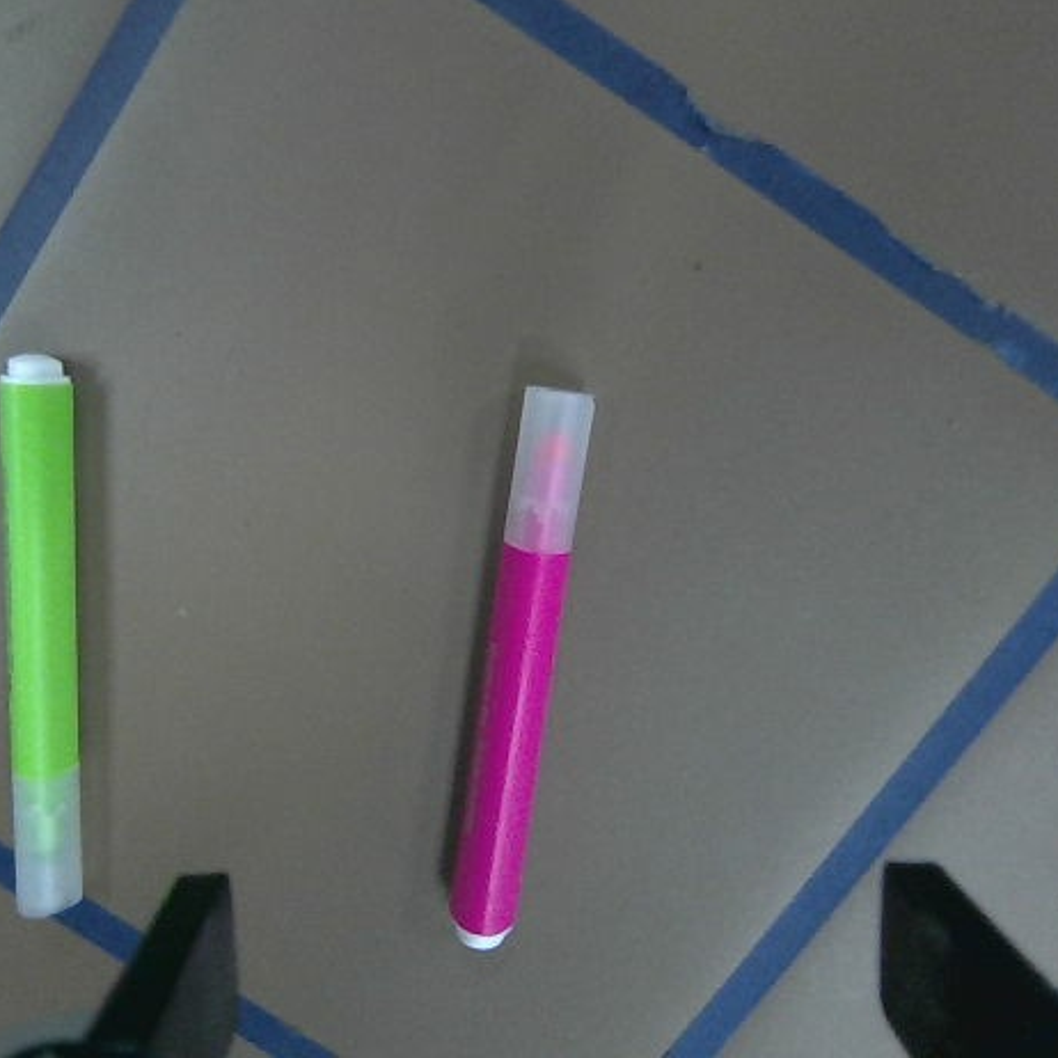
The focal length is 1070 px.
<question>How long does the pink pen measure from end to end?</question>
<answer>Roughly 13.1 cm</answer>
<question>How wide must the gripper open to fit around the pink pen?</question>
<answer>Roughly 1.5 cm</answer>
<question>Tell me the distance from the viewpoint to the pink pen.</question>
<answer>Roughly 23.1 cm</answer>
